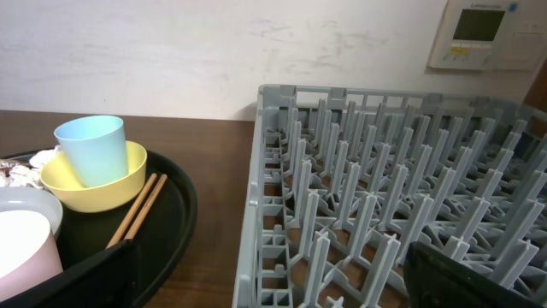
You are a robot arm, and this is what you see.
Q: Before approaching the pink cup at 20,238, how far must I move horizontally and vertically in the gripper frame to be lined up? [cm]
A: 27.2 cm left / 13.6 cm down
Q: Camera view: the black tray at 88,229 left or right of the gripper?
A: left
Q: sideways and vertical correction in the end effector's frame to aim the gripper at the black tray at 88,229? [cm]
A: 21.4 cm left / 14.3 cm down
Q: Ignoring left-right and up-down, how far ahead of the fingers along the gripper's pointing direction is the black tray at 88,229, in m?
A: 0.181 m
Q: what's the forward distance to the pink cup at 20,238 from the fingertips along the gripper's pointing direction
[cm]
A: 15.8 cm
